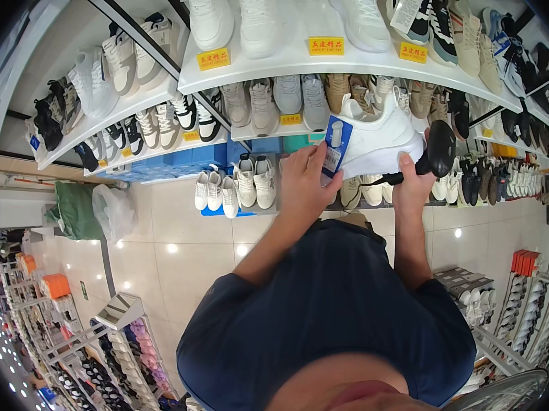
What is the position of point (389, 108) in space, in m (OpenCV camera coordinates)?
(0.172, -0.148, 0.260)

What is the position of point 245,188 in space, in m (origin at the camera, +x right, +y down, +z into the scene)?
(-0.141, -0.082, 1.030)

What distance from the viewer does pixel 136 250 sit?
172.2 centimetres

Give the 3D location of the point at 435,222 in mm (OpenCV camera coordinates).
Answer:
(1377, 137, 1425)

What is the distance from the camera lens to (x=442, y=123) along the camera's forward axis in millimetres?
240

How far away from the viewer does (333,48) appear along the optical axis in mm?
338

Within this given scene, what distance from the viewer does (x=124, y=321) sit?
59.79 inches

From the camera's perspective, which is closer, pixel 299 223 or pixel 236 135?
pixel 299 223

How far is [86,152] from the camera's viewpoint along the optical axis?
79.5 centimetres

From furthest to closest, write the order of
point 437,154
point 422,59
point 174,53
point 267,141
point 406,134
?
point 267,141 > point 174,53 > point 422,59 > point 406,134 > point 437,154

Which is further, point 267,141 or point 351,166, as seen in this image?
point 267,141

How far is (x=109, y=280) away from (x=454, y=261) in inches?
143.95

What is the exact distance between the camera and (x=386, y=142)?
11.13 inches

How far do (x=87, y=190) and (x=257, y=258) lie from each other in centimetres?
205.7

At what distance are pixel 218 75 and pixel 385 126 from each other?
0.358 m

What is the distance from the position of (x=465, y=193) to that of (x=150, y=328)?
2.999 metres

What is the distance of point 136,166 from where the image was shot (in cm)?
112.8

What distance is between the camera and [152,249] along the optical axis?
167.6cm

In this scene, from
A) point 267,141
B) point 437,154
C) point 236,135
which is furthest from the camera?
point 267,141

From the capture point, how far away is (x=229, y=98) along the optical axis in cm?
68.3

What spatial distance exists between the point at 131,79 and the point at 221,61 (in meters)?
0.260

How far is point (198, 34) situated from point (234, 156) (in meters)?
1.082

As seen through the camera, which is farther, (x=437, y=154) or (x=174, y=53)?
(x=174, y=53)
